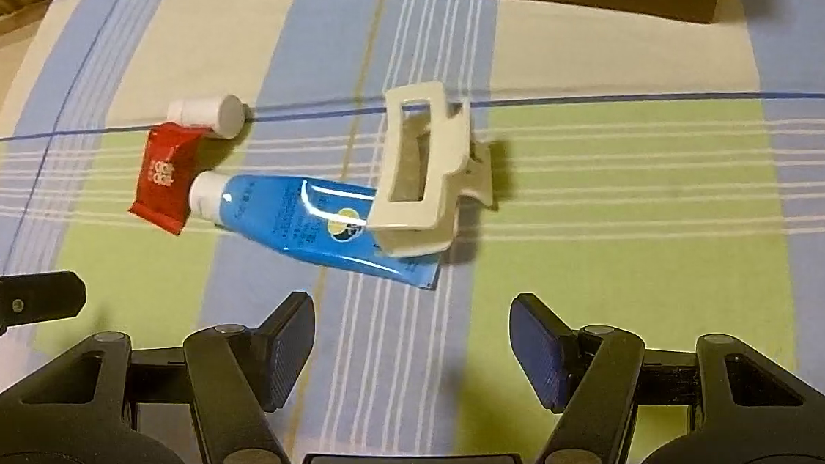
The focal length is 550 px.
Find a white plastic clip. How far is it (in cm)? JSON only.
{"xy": [435, 164], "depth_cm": 24.5}
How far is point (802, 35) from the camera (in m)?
0.247
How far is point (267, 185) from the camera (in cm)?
28.1
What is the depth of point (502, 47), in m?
0.300
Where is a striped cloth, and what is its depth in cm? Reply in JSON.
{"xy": [781, 174], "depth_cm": 22.3}
